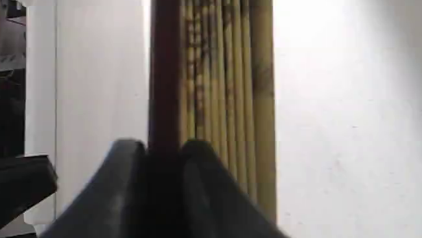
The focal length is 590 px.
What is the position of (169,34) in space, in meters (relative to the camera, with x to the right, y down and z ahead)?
(-0.008, -0.017, 0.116)

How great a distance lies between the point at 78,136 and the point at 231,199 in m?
0.646

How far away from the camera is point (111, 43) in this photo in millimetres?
610

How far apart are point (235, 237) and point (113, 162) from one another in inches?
1.23

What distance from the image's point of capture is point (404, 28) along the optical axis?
0.257 meters

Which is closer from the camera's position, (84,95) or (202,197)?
(202,197)

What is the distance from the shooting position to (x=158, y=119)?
0.375 feet

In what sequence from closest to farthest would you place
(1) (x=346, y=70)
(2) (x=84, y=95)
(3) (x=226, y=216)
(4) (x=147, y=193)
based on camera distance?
(3) (x=226, y=216) < (4) (x=147, y=193) < (1) (x=346, y=70) < (2) (x=84, y=95)

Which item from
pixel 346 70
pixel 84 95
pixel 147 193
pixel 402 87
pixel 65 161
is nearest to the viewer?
pixel 147 193

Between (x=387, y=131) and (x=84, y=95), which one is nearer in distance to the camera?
(x=387, y=131)

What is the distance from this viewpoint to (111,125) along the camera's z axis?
1.988 feet

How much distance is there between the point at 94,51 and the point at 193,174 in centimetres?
58.2

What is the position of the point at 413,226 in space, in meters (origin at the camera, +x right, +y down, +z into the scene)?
(0.082, 0.043, 0.261)

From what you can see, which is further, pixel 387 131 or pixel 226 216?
pixel 387 131

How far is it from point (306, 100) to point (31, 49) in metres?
0.592

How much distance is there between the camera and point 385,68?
10.53 inches

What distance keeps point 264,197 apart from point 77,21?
61.8cm

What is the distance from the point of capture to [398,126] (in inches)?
10.38

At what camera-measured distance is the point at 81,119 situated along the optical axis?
70.6 centimetres

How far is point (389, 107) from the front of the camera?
26.7 centimetres

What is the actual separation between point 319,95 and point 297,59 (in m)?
0.026

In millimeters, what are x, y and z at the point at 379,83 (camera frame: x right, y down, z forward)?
(75, -16, 271)

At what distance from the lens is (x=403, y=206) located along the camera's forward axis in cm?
26.4
